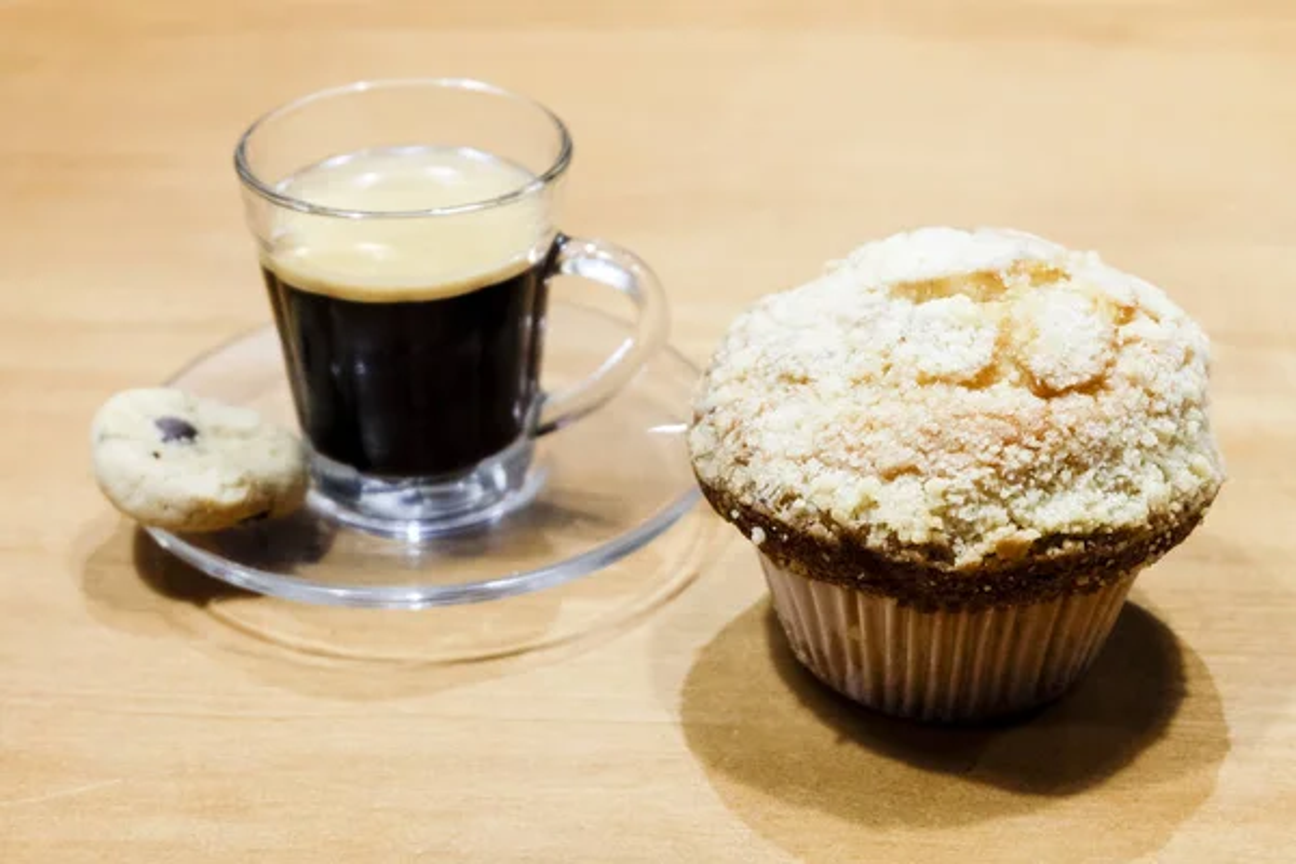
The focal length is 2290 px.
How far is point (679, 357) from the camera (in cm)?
52.7
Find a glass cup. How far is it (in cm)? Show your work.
Location: (426, 292)
Endpoints: (392, 81), (465, 525)
Size in pixels = √((465 - 392)² + (525 - 81)²) = 450 px
Real size ≈ 9.2 cm
Depth = focal length × real size / size in pixels = 2290 × 9.2 / 450 = 46.8 cm
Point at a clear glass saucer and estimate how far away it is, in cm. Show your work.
Location: (500, 558)
Endpoints: (154, 536), (685, 454)
Size in pixels = √((685 - 154)² + (536 - 454)²) = 537 px
Real size ≈ 11.0 cm
Depth = focal length × real size / size in pixels = 2290 × 11.0 / 537 = 46.9 cm
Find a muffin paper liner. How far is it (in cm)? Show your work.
Location: (942, 646)
Endpoints: (787, 633), (1098, 651)
Size in pixels = √((1098 - 787)² + (651 - 633)²) = 312 px
Real size ≈ 5.5 cm
Depth = focal length × real size / size in pixels = 2290 × 5.5 / 312 = 40.4 cm
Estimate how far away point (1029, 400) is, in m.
0.39
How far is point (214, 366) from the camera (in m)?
0.53
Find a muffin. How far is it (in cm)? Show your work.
Location: (957, 463)
Endpoints: (759, 545), (1208, 359)
Size in pixels = √((1208 - 759)² + (545 - 359)²) = 486 px
Real size ≈ 8.3 cm
Depth = focal length × real size / size in pixels = 2290 × 8.3 / 486 = 39.1 cm
